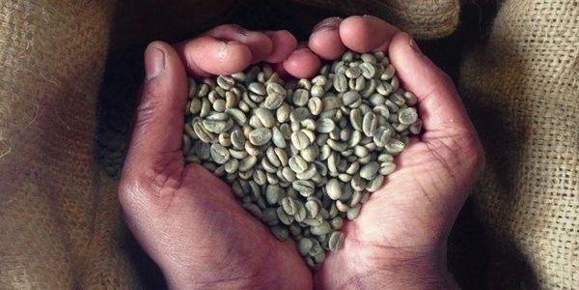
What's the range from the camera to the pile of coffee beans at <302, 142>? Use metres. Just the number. 0.428
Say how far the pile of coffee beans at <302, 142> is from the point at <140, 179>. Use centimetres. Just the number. 7.1
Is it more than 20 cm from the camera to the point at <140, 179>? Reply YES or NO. YES
